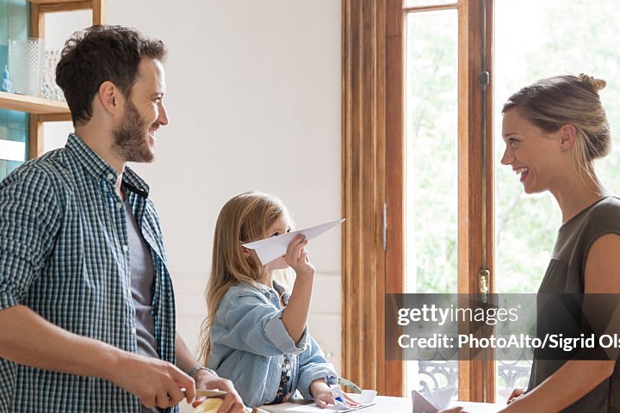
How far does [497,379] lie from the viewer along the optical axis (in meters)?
3.75

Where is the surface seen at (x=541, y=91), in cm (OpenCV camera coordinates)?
(49, -24, 194)

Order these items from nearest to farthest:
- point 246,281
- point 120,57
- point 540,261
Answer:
point 120,57 < point 246,281 < point 540,261

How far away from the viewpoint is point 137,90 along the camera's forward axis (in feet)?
6.30

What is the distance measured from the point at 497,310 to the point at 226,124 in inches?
56.0

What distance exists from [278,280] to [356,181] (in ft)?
3.99

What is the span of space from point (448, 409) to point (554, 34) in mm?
2333

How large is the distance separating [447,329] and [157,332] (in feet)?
7.24

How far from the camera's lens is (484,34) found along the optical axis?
149 inches

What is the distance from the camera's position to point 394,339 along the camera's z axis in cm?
387

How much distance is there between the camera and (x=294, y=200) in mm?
3929

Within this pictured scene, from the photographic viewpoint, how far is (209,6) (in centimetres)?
410

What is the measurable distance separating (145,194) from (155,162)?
7.12ft

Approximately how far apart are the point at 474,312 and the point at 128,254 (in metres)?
2.27

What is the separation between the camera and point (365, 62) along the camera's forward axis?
388 centimetres

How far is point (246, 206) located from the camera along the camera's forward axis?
252 cm

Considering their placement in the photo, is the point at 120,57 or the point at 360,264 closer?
the point at 120,57

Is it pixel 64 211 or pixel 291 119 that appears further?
pixel 291 119

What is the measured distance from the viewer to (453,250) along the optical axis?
3826mm

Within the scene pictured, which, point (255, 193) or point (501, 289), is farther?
point (501, 289)

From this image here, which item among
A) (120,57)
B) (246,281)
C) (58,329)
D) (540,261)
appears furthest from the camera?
(540,261)

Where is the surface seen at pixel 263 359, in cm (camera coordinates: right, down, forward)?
(-12, 38, 227)

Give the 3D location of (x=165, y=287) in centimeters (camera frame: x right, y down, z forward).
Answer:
(-31, 17, 194)
